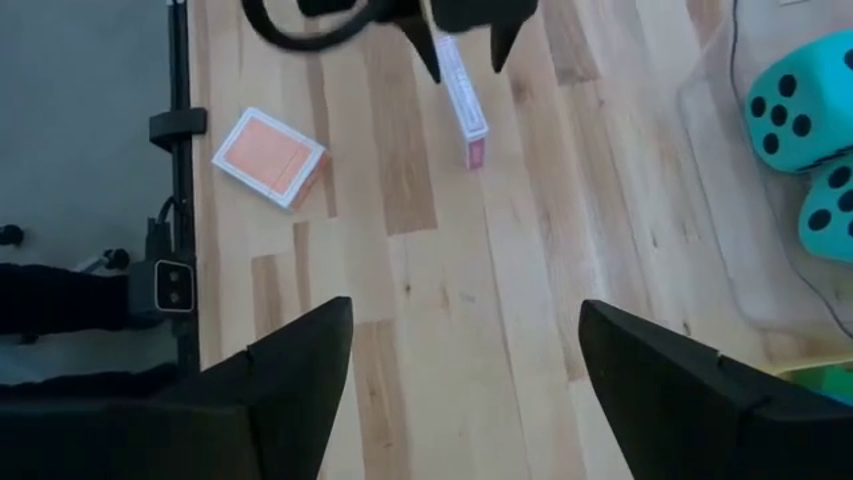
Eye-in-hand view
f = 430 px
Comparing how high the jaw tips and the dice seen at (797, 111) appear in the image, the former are lower.
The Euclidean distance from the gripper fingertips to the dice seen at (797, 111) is 14 in.
